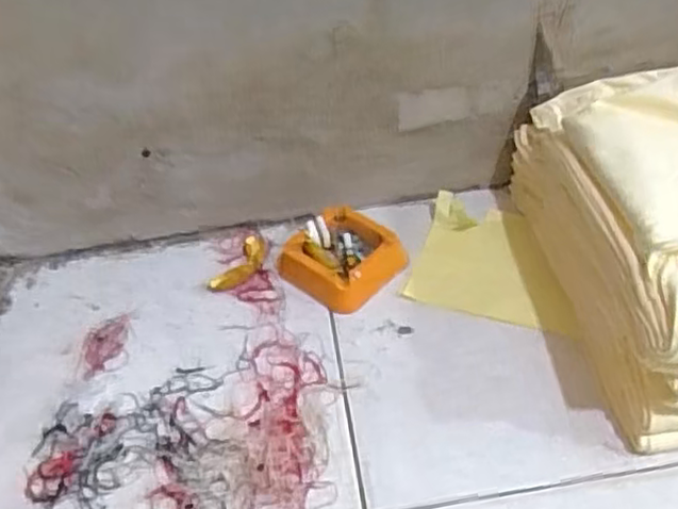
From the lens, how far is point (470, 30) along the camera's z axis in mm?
711

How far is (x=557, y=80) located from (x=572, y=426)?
1.154ft

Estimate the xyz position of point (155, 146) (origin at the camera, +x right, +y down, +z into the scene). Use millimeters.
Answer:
(-193, -114, 771)

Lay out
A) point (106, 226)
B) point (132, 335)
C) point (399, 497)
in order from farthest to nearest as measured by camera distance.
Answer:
point (106, 226), point (132, 335), point (399, 497)

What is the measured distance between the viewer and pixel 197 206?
0.83 metres

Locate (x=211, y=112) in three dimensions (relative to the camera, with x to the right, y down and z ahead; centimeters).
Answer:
(-13.1, -14.6, 75.0)

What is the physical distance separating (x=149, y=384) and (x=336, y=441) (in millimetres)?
192

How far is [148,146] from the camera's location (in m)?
0.77

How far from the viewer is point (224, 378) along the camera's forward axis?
71.1 centimetres

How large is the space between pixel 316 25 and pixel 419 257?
0.27 meters

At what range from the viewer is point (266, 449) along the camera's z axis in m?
0.65

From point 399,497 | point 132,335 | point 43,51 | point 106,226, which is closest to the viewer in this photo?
point 399,497

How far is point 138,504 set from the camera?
0.62 metres

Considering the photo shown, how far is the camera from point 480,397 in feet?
2.20

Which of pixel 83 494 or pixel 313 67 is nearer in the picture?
pixel 83 494

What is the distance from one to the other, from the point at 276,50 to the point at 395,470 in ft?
1.32

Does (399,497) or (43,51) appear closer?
(399,497)

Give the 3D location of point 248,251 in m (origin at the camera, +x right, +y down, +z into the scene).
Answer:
(-0.101, -0.003, 0.816)

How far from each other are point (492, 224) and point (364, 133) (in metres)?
0.17

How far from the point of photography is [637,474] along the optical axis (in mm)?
606

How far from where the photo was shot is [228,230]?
85.4 centimetres

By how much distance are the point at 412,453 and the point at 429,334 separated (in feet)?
0.43

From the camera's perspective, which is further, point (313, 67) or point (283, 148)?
point (283, 148)
